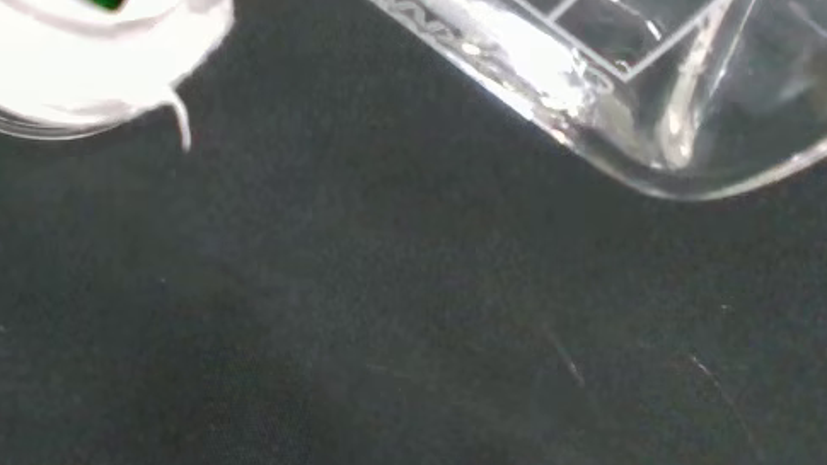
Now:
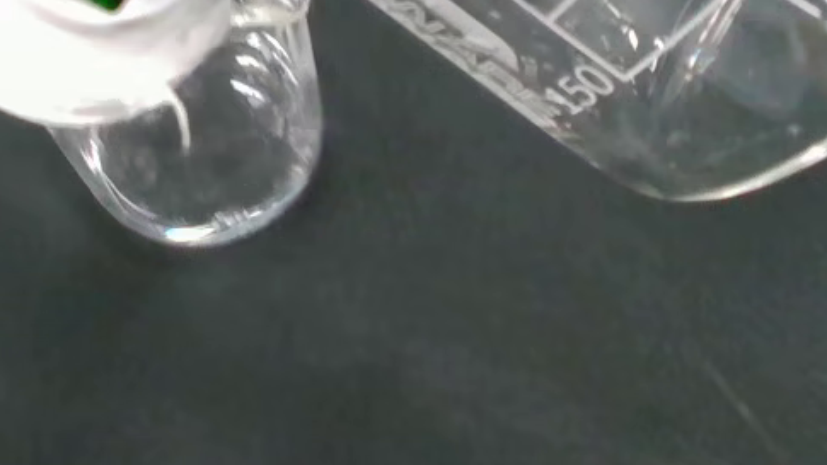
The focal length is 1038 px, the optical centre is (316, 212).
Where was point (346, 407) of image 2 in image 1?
[197, 338]
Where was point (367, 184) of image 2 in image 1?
[235, 98]
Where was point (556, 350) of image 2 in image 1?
[414, 296]
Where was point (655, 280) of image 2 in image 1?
[510, 236]
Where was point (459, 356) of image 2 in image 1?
[319, 294]
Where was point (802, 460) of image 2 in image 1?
[622, 422]
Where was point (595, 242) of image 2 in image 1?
[458, 192]
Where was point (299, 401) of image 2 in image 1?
[145, 326]
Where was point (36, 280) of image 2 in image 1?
out of view
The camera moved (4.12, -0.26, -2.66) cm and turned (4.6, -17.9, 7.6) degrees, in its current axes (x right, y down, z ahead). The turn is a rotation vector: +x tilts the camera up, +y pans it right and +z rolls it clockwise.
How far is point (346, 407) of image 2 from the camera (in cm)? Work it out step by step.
In image 1: (197, 338)
Lens distortion: small
Without the rotation = (197, 338) rotated by (-4.6, 17.9, -7.6) degrees = (549, 420)
Parallax in x = 549 - 346 = 203 px
Pixels from centre = 549 - 316 = 233 px
Depth = (focal length × move right - pixels from centre × move ahead) / parallax = (1038 × 4.12 - 233 × (-2.66)) / 203 = (4276.56 - (-619.78)) / 203 = 4896.34 / 203 = 24.1 cm
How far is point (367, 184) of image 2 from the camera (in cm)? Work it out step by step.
In image 1: (235, 98)
Lens distortion: small
Without the rotation = (235, 98) rotated by (-4.6, 17.9, -7.6) degrees = (554, 171)
Parallax in x = 554 - 367 = 187 px
Pixels from centre = 554 - 316 = 238 px
Depth = (focal length × move right - pixels from centre × move ahead) / parallax = (1038 × 4.12 - 238 × (-2.66)) / 187 = (4276.56 - (-633.08)) / 187 = 4909.64 / 187 = 26.3 cm
